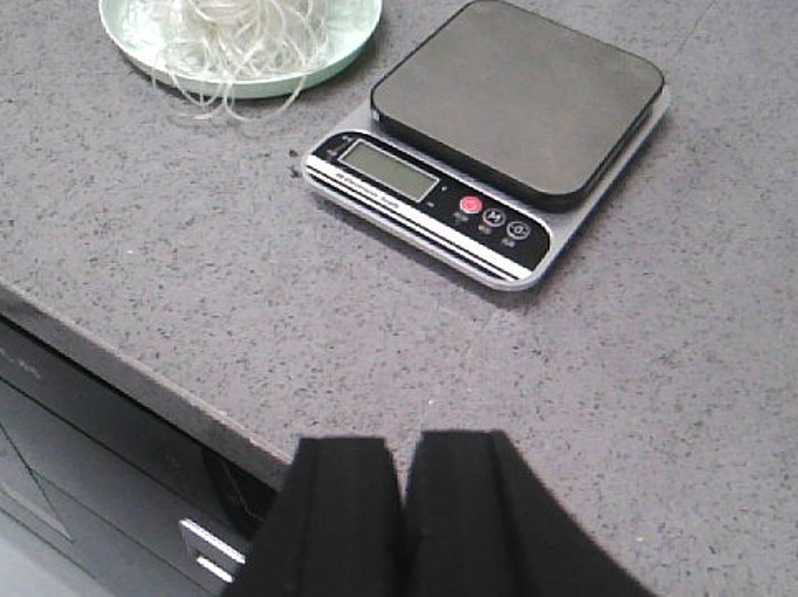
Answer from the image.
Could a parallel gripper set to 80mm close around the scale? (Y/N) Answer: N
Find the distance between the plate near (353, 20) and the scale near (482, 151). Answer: Close to 169mm.
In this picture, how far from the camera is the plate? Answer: I'd estimate 549mm.
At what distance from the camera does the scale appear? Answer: 439mm.
